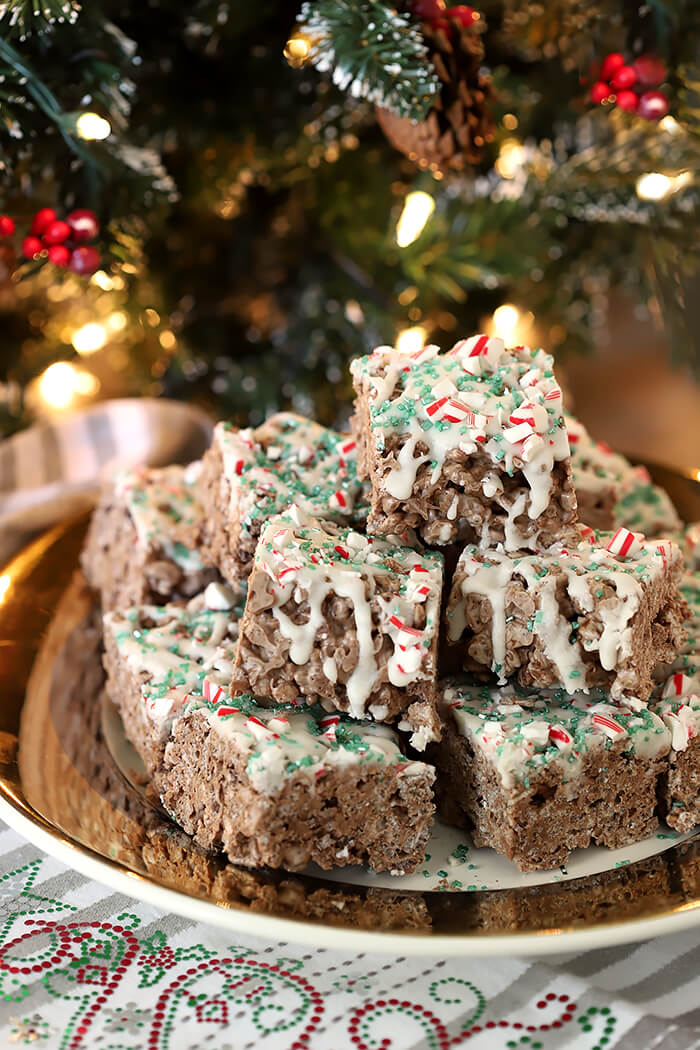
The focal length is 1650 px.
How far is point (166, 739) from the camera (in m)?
0.605
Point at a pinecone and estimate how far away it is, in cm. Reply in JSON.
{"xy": [451, 106], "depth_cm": 69.4}
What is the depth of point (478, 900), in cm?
56.1
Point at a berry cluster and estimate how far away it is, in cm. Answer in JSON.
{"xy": [632, 85], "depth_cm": 73.2}
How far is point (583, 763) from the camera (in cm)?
57.7
